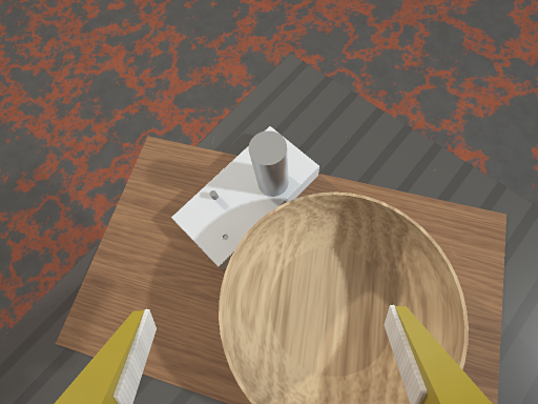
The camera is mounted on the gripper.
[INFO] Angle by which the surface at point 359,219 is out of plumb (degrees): 29
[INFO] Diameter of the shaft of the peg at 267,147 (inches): 1.1
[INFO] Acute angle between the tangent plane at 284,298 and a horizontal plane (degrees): 0
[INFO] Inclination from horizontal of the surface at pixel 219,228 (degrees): 1
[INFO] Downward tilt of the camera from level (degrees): 70
